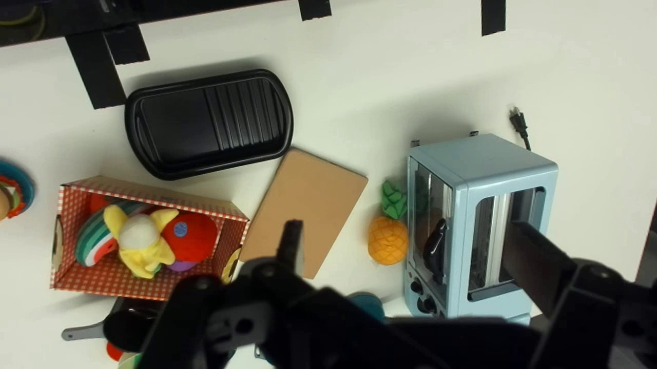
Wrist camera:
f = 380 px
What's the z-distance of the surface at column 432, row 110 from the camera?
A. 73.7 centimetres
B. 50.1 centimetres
A
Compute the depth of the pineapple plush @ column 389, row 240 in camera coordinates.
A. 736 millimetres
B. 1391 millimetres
A
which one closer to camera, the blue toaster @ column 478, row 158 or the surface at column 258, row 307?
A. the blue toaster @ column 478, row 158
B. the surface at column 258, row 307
B
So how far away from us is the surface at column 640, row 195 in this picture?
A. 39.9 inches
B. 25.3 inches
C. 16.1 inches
A
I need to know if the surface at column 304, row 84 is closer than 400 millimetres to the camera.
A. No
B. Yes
A
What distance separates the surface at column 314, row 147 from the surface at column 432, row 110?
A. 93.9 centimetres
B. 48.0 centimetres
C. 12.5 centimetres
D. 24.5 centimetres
D
